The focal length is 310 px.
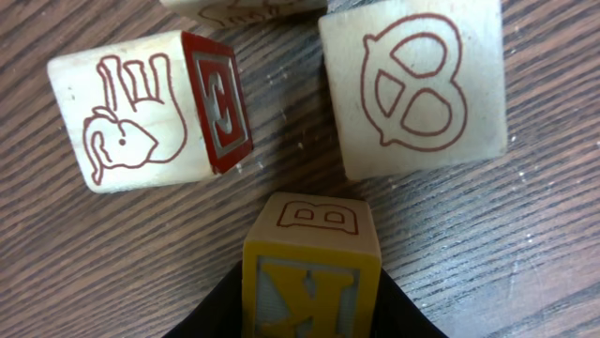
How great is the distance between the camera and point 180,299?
0.110m

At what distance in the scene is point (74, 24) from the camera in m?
0.088

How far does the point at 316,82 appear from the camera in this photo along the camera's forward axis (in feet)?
0.274

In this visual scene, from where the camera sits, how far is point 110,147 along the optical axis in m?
0.063

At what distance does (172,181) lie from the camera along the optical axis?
64mm

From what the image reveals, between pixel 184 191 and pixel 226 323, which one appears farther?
pixel 184 191

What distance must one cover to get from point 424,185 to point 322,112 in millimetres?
36

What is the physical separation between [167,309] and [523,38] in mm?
139

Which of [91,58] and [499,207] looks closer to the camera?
[91,58]

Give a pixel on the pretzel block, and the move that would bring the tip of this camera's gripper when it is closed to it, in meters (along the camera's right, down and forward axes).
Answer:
(418, 84), offset (0.021, -0.048, -0.043)

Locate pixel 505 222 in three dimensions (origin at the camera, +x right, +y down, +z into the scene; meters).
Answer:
(0.058, 0.015, 0.086)

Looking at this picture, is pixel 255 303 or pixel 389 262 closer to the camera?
pixel 255 303

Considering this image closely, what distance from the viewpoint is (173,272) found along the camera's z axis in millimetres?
107

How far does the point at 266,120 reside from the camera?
88 millimetres

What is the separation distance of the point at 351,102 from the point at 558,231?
7.6cm

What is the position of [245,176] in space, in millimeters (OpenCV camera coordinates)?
(-17, 2, 94)

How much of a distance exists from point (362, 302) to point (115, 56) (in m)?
0.072

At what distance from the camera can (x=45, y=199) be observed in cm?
10.6
